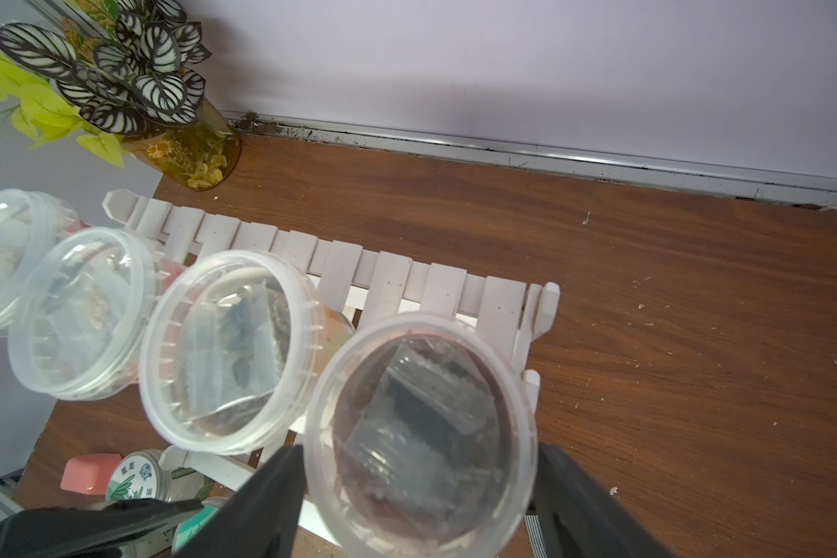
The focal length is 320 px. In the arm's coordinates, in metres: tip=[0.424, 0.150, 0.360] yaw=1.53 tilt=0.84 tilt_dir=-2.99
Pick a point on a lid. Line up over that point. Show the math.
Lid: pixel (88, 299)
Where the gripper would land: (468, 425)
Offset right in the image: about -0.142 m
Offset up in the image: about 0.055 m
Image right, in the arm's axes = (cos(yaw), sin(yaw)) = (cos(1.53), sin(1.53)) = (0.041, 0.999)
Image up, in the arm's axes = (-sin(yaw), cos(yaw)) = (-0.999, 0.041)
Move = offset right * image right + offset up * image up = -0.142 * (0.041, 0.999) + 0.055 * (-0.999, 0.041) = (-0.061, -0.140) m
Goal = tip + move = (0.424, 0.150) + (-0.061, -0.140) = (0.363, 0.010) m
Length of the move = sqrt((-0.061)^2 + (-0.140)^2) = 0.153 m
Lined up before the move (within 0.02 m)? 0.153 >= 0.02, so no
